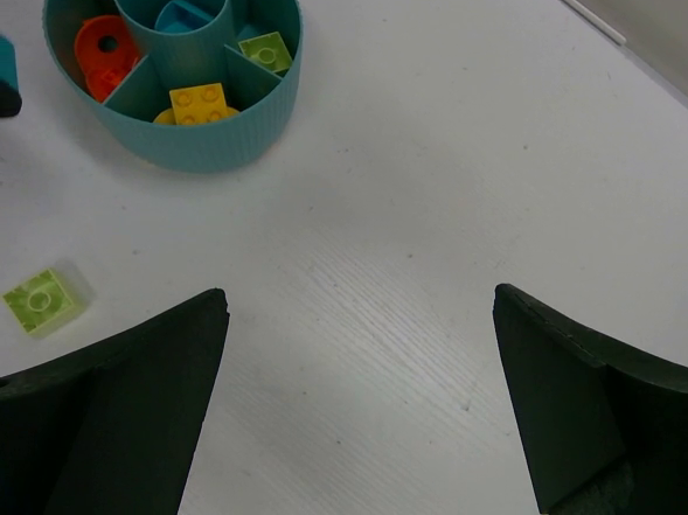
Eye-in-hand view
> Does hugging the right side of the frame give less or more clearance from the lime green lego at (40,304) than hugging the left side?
more
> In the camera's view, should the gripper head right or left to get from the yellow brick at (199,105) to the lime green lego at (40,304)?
left
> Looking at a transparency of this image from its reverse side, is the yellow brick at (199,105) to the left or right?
right
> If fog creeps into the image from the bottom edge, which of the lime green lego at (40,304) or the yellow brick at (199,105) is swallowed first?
the lime green lego
